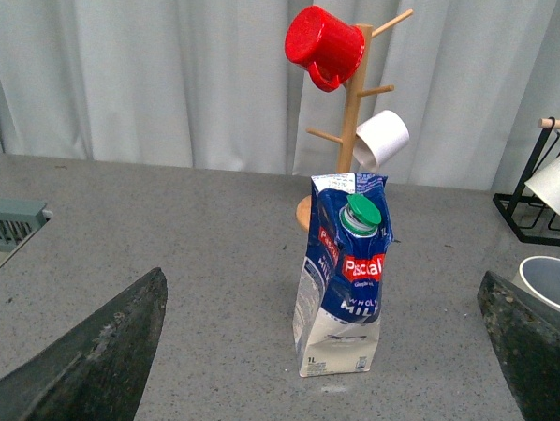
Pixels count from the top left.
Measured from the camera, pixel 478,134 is twenty-six inches away.
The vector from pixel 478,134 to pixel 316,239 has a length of nineteen inches.
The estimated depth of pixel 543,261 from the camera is sixteen inches.
